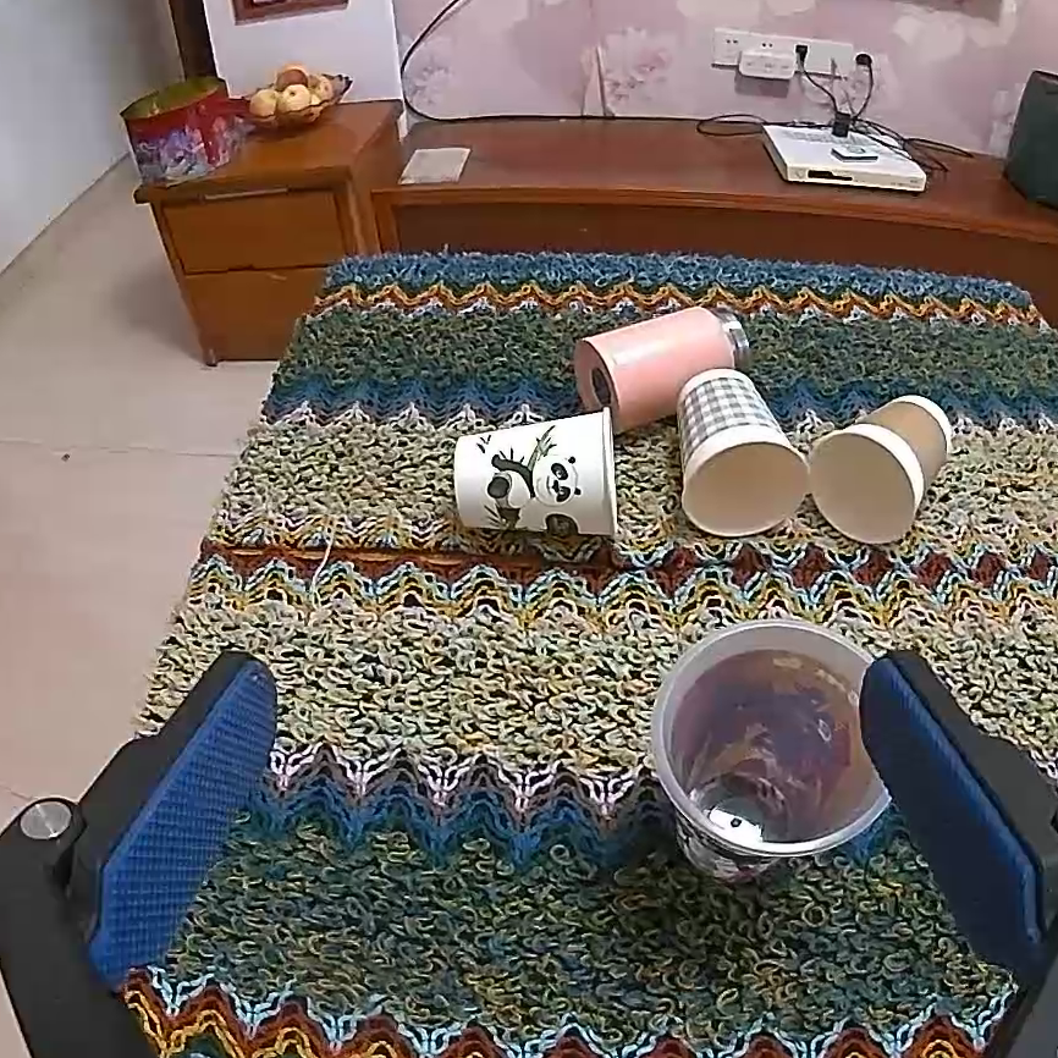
**Which of the pink tumbler or the checked paper cup at pixel (737, 453) is the shorter distance from the camera?**
The checked paper cup

**What's the depth to the zigzag-patterned knitted cloth? Measure in mm.**
287 mm

**Work out how long the panda-print paper cup at pixel (534, 477) is. Measure in mm.**
88 mm

**27 mm of clearance, enough for the panda-print paper cup at pixel (534, 477)?**
No

**How far is the brown-sleeved paper cup at pixel (881, 464) from me, looking through this camera? Measure in mm.**
397 mm

